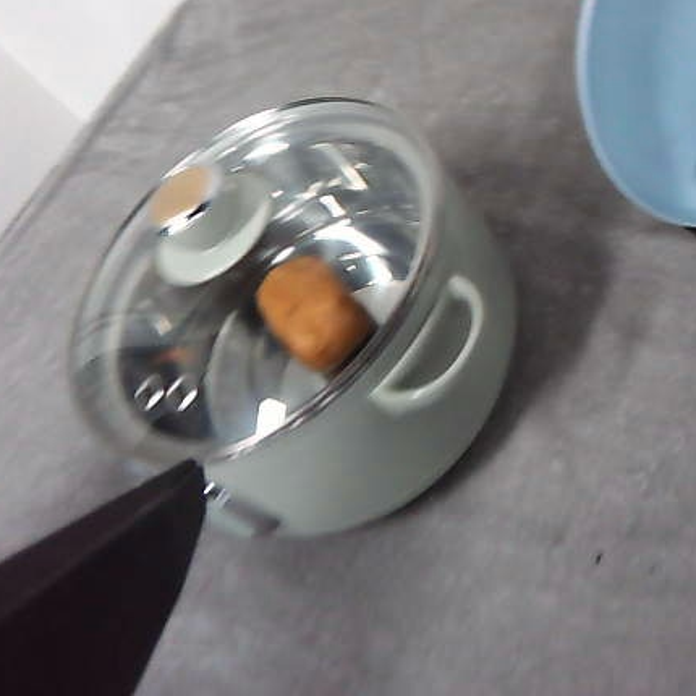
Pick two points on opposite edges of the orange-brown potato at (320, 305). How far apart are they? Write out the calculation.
Physical size ~ 4.9 cm
Edges: (279, 338), (343, 287)
Size in pixels = sqrt((343 - 279)**2 + (338 - 287)**2) = 82 px
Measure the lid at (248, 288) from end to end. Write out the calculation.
Physical size ~ 23.6 cm
Edges: (103, 433), (407, 130)
Size in pixels = sqrt((407 - 103)**2 + (433 - 130)**2) = 429 px
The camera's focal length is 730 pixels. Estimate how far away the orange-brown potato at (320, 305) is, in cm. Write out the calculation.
Depth = focal length * physical size / size in pixels = 730 * 4.9 / 82 = 43.6 cm
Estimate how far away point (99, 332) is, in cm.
44.2
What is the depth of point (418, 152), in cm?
40.6
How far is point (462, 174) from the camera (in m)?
0.581
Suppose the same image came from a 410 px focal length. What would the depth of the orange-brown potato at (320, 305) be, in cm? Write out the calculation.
Depth = focal length * physical size / size in pixels = 410 * 4.9 / 82 = 24.5 cm
